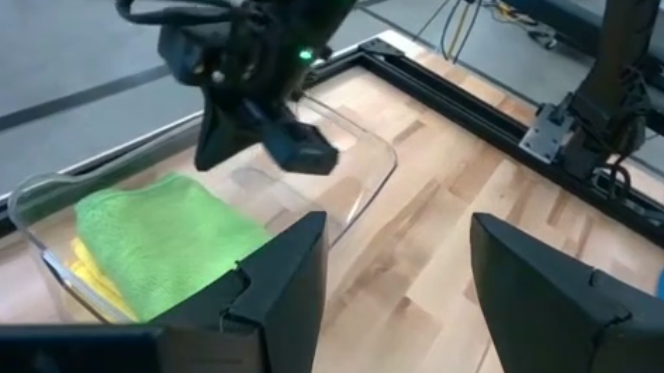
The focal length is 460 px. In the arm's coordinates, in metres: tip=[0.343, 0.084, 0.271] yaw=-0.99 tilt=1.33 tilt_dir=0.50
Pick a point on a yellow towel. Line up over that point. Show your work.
Yellow towel: pixel (83, 266)
Going straight down, the gripper lands: below the picture
Gap right in the picture ~ -0.141 m
Gap up in the picture ~ 0.138 m
Picture right, in the arm's axes = (cos(yaw), sin(yaw)) = (cos(-0.99), sin(-0.99)) = (0.549, -0.836)
Picture up, in the arm's axes = (-sin(yaw), cos(yaw)) = (0.836, 0.549)
Move = gap right * picture right + gap up * picture up = -0.141 * (0.549, -0.836) + 0.138 * (0.836, 0.549) = (0.038, 0.194) m
New position = tip + move = (0.343, 0.084) + (0.038, 0.194) = (0.381, 0.278) m
Distance to move = sqrt(0.038**2 + 0.194**2) = 0.198 m
Lined up to begin with (within 0.02 m)? 0.198 >= 0.02, so no
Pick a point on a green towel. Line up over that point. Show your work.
Green towel: pixel (165, 237)
Going straight down, the gripper lands: below the picture
Gap right in the picture ~ -0.094 m
Gap up in the picture ~ 0.165 m
Picture right, in the arm's axes = (cos(yaw), sin(yaw)) = (cos(-0.99), sin(-0.99)) = (0.549, -0.836)
Picture up, in the arm's axes = (-sin(yaw), cos(yaw)) = (0.836, 0.549)
Move = gap right * picture right + gap up * picture up = -0.094 * (0.549, -0.836) + 0.165 * (0.836, 0.549) = (0.086, 0.169) m
New position = tip + move = (0.343, 0.084) + (0.086, 0.169) = (0.429, 0.253) m
Distance to move = sqrt(0.086**2 + 0.169**2) = 0.190 m
Lined up to begin with (within 0.02 m)? 0.190 >= 0.02, so no
